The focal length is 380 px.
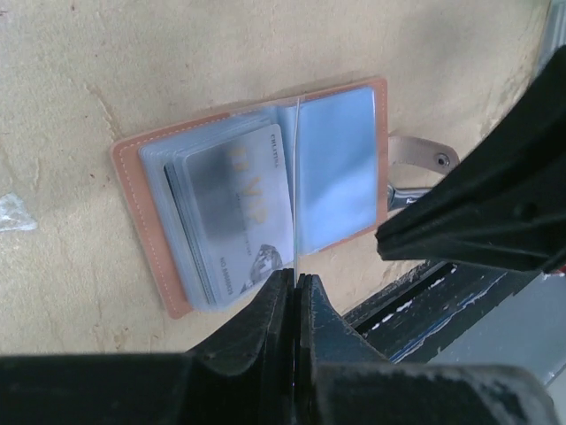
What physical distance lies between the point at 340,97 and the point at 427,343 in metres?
0.31

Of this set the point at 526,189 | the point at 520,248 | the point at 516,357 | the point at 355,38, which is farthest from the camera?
the point at 516,357

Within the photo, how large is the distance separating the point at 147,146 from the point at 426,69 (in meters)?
0.19

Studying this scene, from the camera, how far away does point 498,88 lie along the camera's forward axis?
0.30 m

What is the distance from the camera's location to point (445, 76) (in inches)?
10.32

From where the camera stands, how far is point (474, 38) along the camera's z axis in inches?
10.30

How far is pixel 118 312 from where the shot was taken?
0.21 m

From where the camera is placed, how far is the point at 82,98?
6.34 inches

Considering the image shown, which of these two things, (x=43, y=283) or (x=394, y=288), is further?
(x=394, y=288)

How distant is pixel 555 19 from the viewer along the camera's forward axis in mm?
292

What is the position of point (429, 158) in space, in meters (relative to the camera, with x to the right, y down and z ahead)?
(0.100, -0.037, 0.252)

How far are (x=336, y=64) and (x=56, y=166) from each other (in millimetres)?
148

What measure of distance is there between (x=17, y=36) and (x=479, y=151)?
0.605 feet

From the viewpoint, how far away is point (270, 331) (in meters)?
0.09

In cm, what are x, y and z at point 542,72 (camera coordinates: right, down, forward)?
(9.7, -5.3, 13.4)

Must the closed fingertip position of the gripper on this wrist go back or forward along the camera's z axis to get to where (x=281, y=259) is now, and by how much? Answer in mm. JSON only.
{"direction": "forward", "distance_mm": 81}

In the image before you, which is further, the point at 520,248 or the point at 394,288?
the point at 394,288

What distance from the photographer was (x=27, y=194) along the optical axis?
166mm

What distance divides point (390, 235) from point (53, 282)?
164 mm

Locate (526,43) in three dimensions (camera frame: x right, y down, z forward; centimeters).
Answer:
(20.0, -13.9, 29.4)

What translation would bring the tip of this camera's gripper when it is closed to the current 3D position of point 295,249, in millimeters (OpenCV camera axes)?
(2, -3, 86)

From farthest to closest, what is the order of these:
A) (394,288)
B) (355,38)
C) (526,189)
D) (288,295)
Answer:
(394,288), (355,38), (526,189), (288,295)

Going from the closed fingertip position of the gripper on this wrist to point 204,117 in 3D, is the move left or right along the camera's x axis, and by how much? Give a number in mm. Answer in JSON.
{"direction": "left", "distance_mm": 43}

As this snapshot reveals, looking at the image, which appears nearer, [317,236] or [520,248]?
[520,248]

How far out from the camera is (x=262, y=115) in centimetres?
19.1

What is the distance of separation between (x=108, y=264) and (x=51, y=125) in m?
0.07

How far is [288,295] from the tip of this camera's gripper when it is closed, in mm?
37
